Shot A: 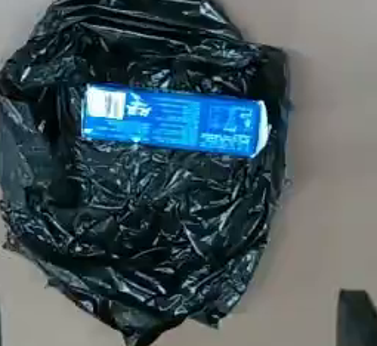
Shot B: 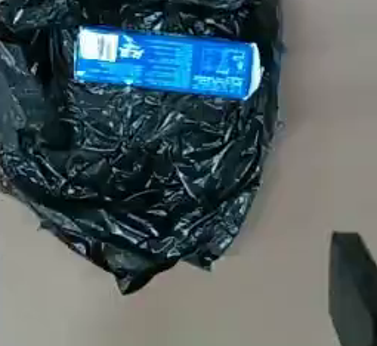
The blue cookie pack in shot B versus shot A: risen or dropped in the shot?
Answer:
risen
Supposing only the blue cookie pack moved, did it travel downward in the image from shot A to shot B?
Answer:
no
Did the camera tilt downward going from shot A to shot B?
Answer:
yes
